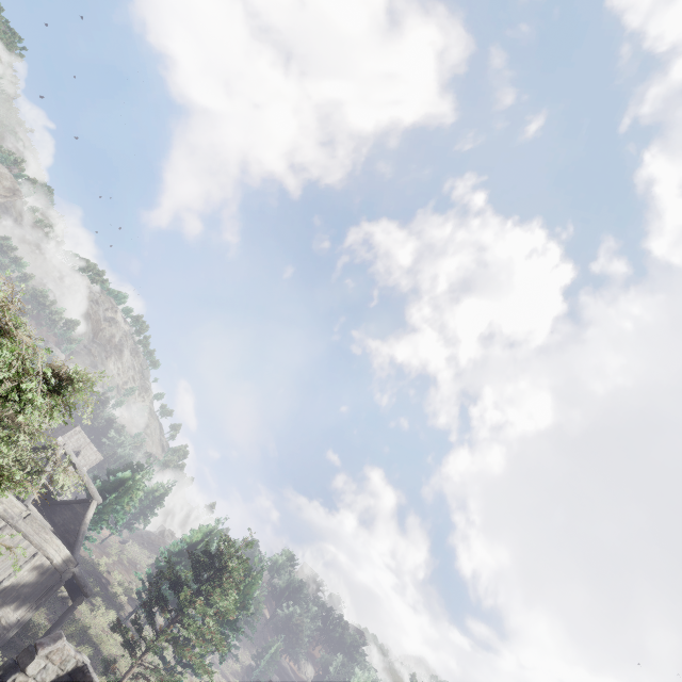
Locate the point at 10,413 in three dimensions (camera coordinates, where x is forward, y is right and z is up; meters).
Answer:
(10.22, -9.92, -2.19)

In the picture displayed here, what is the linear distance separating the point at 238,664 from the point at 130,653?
175 ft

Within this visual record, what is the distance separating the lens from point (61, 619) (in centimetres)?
1920

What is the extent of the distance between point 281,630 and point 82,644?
64.8 meters

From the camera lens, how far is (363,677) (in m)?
57.5

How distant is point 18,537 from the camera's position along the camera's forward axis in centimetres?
1745

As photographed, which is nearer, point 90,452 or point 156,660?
point 156,660

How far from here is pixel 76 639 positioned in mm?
23625

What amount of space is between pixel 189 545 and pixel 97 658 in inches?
457

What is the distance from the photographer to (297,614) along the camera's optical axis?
77.8 metres

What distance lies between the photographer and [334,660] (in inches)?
2943

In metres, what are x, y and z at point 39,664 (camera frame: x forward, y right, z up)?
(9.38, -8.28, -8.89)

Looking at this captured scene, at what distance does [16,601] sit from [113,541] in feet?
168

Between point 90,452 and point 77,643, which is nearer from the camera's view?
point 77,643

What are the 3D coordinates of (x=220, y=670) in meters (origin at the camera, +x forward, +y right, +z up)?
(47.00, -16.67, -45.46)

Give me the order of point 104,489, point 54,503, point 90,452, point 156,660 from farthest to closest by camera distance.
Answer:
point 90,452
point 156,660
point 104,489
point 54,503

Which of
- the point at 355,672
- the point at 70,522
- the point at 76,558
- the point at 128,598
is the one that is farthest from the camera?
the point at 355,672

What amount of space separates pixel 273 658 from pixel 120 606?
28.2 m

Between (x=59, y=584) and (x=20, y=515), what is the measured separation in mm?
4813

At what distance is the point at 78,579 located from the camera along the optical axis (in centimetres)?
1964

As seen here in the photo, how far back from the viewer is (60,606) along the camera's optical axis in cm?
2612

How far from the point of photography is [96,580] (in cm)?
3694

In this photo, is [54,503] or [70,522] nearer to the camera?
[70,522]
